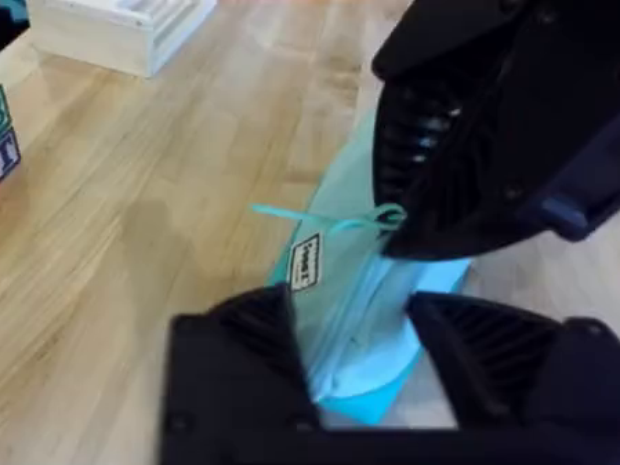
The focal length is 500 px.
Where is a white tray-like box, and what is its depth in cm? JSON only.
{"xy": [120, 24], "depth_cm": 40.8}
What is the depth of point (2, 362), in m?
0.249
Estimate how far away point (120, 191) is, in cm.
34.0
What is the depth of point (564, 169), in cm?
12.0
